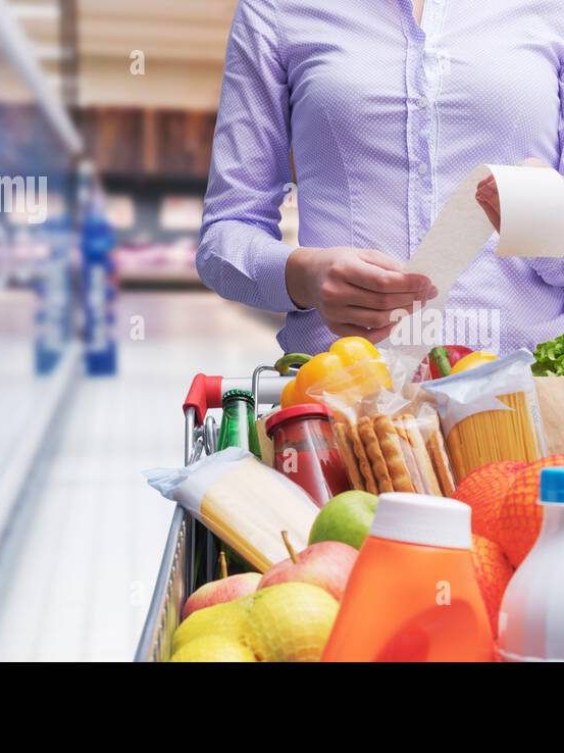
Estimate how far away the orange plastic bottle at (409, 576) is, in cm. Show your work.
Edge pixels: (323, 651), (496, 650)
Real size ≈ 11.8 cm
Size in pixels = √((496 − 323)² + (651 − 650)²) = 173 px
Focal length ≈ 1120 px
Distance from the camera = focal length × real size ÷ size in pixels = 1120 × 11.8 ÷ 173 = 76.4 cm
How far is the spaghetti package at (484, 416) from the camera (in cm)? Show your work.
Edge pixels: (426, 393), (533, 356)
Real size ≈ 11.7 cm
Size in pixels = √((533 − 426)² + (393 − 356)²) = 113 px
Distance from the camera = focal length × real size ÷ size in pixels = 1120 × 11.7 ÷ 113 = 116.0 cm
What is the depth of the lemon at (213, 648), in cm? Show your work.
Edge pixels: (170, 657), (256, 657)
Real size ≈ 6.5 cm
Size in pixels = 256 − 170 = 86 px
Distance from the camera = focal length × real size ÷ size in pixels = 1120 × 6.5 ÷ 86 = 84.7 cm
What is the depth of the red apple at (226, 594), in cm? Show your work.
Edge pixels: (183, 607), (261, 577)
Real size ≈ 7.6 cm
Size in pixels = √((261 − 183)² + (607 − 577)²) = 84 px
Distance from the camera = focal length × real size ÷ size in pixels = 1120 × 7.6 ÷ 84 = 101.3 cm
